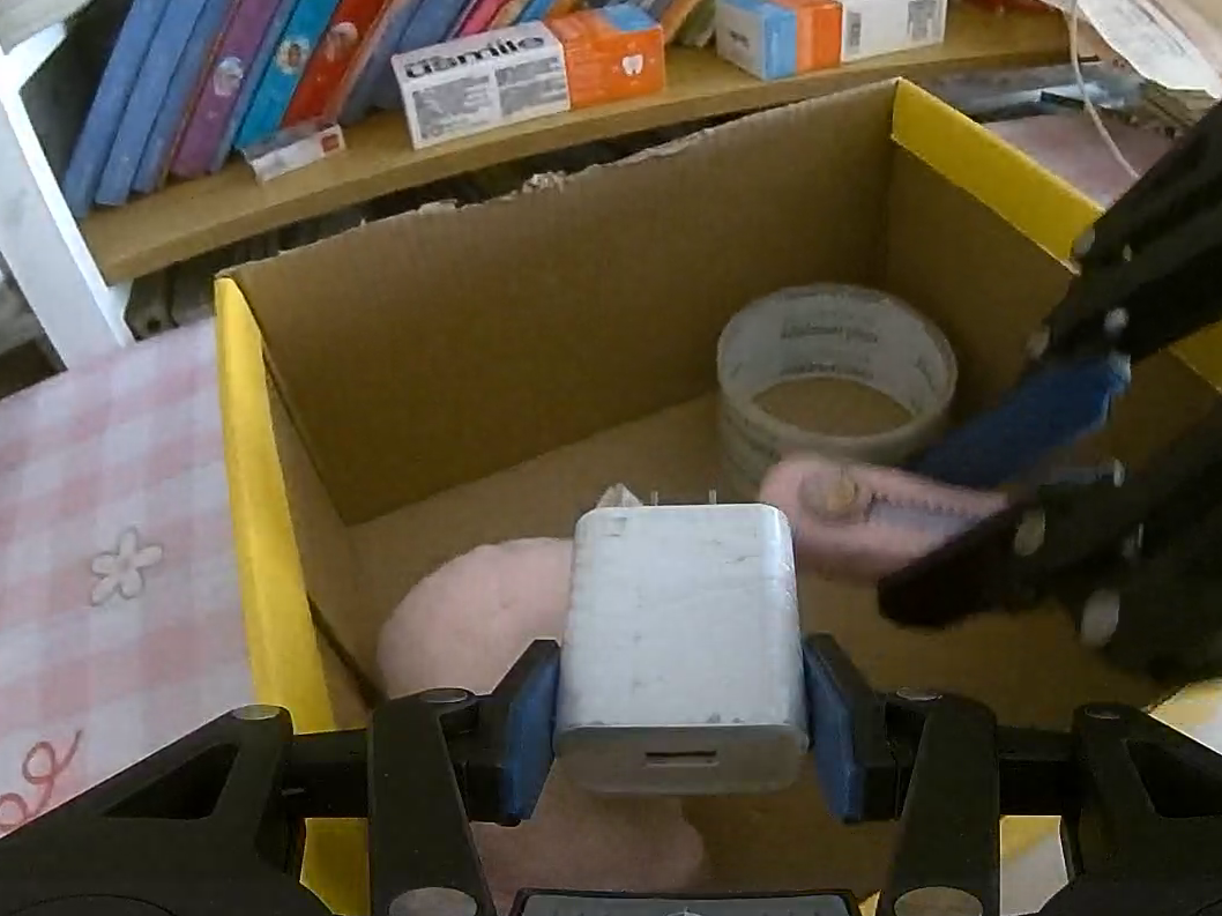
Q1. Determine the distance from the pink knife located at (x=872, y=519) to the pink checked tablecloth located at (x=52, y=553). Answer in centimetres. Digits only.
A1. 33.7

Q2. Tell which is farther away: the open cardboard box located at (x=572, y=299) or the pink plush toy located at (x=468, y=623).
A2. open cardboard box

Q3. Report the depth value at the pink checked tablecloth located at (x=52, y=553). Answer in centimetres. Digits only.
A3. 29.7

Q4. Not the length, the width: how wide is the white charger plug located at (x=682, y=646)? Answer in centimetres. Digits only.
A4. 3.9

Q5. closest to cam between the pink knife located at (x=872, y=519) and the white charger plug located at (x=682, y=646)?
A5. white charger plug

